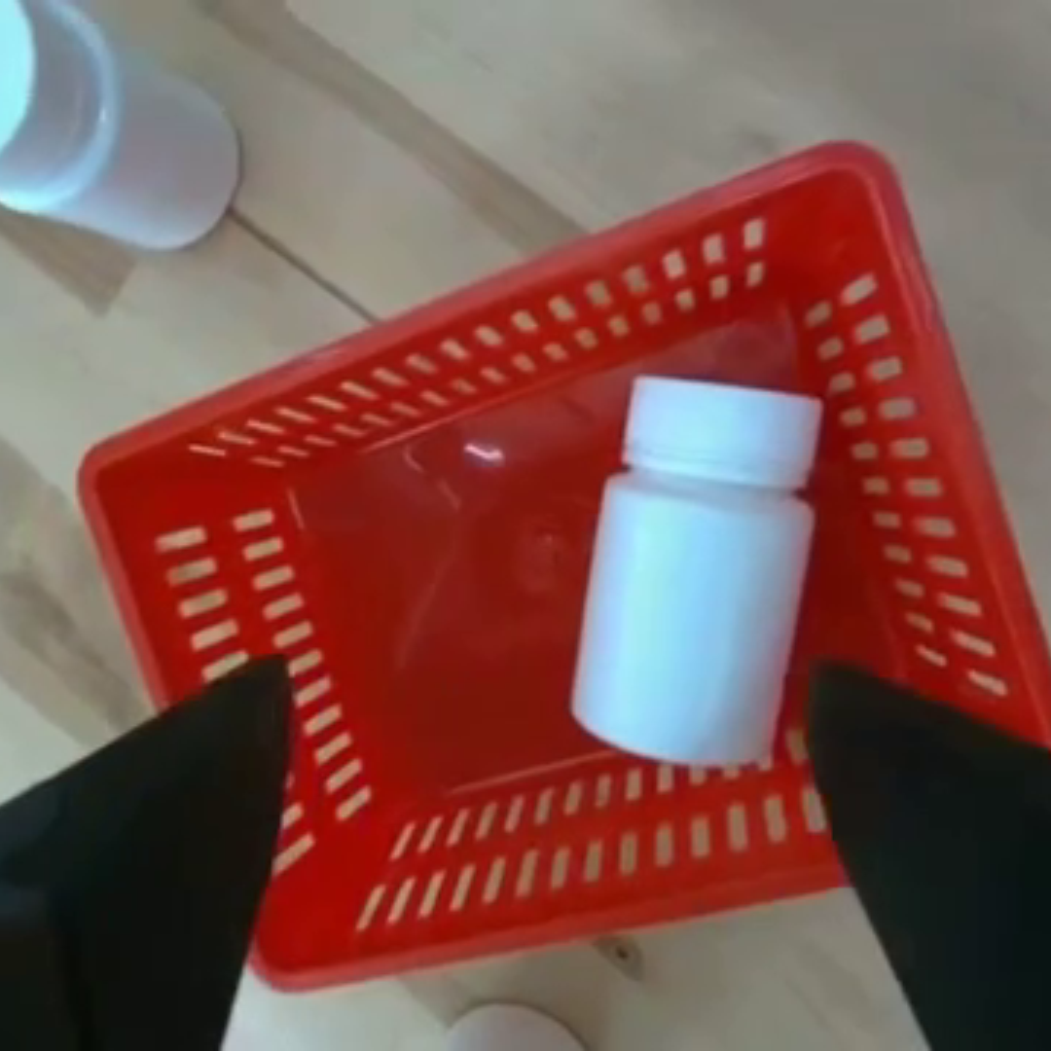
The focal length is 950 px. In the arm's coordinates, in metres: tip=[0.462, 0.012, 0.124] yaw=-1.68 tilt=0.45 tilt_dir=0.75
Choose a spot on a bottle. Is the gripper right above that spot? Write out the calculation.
Bottle: pixel (707, 521)
Going straight down, the gripper lands at: (649, 616)
Error right in the image ≈ 0.010 m
Error up in the image ≈ 0.018 m
Image right, in the arm's axes = (cos(yaw), sin(yaw)) = (cos(-1.68), sin(-1.68)) = (-0.109, -0.994)
Image up, in the arm's axes = (-sin(yaw), cos(yaw)) = (0.994, -0.109)
Move = error right · image right + error up · image up = 0.010 · (-0.109, -0.994) + 0.018 · (0.994, -0.109) = (0.017, -0.012) m
Goal = tip + move = (0.462, 0.012) + (0.017, -0.012) = (0.479, 0.000) m
Distance to move = √(0.017² + (-0.012)²) = 0.021 m
Lined up (within 0.02 m)? 0.021 ≥ 0.02, so no
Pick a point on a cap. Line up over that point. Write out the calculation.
Cap: pixel (722, 433)
Going straight down, the gripper lands at: (649, 616)
Error right in the image ≈ 0.012 m
Error up in the image ≈ 0.034 m
Image right, in the arm's axes = (cos(yaw), sin(yaw)) = (cos(-1.68), sin(-1.68)) = (-0.109, -0.994)
Image up, in the arm's axes = (-sin(yaw), cos(yaw)) = (0.994, -0.109)
Move = error right · image right + error up · image up = 0.012 · (-0.109, -0.994) + 0.034 · (0.994, -0.109) = (0.032, -0.016) m
Goal = tip + move = (0.462, 0.012) + (0.032, -0.016) = (0.494, -0.004) m
Distance to move = √(0.032² + (-0.016)²) = 0.036 m
Lined up before the move (within 0.02 m)? 0.036 ≥ 0.02, so no
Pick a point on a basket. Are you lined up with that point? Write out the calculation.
Basket: pixel (345, 512)
Going straight down, the gripper lands at: (649, 616)
Error right in the image ≈ -0.077 m
Error up in the image ≈ 0.018 m
Image right, in the arm's axes = (cos(yaw), sin(yaw)) = (cos(-1.68), sin(-1.68)) = (-0.109, -0.994)
Image up, in the arm's axes = (-sin(yaw), cos(yaw)) = (0.994, -0.109)
Move = error right · image right + error up · image up = -0.077 · (-0.109, -0.994) + 0.018 · (0.994, -0.109) = (0.026, 0.075) m
Goal = tip + move = (0.462, 0.012) + (0.026, 0.075) = (0.488, 0.087) m
Distance to move = √(0.026² + 0.075²) = 0.079 m
Lined up (within 0.02 m)? 0.079 ≥ 0.02, so no
